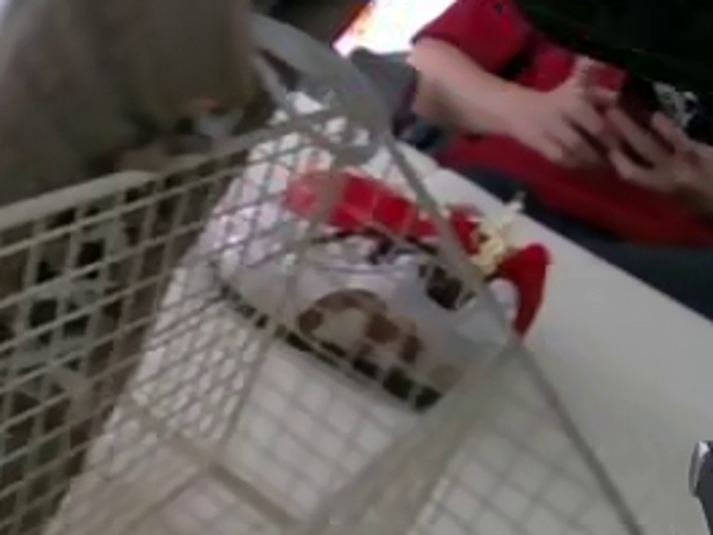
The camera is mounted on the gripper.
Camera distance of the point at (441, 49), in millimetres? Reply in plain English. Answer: The distance from the camera to the point at (441, 49) is 1303 mm.
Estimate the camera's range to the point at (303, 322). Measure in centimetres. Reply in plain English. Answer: Along the camera's viewing axis, the point at (303, 322) is 51.4 cm out.
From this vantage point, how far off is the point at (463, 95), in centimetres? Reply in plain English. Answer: The estimated depth of the point at (463, 95) from the camera is 123.8 cm.
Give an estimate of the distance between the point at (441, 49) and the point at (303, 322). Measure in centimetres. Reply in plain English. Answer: distance from the point at (441, 49) to the point at (303, 322) is roughly 84.5 cm
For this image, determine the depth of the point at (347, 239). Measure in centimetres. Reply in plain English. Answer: Measured from the camera, the point at (347, 239) is 53.5 cm away.
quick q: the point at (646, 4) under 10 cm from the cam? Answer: no
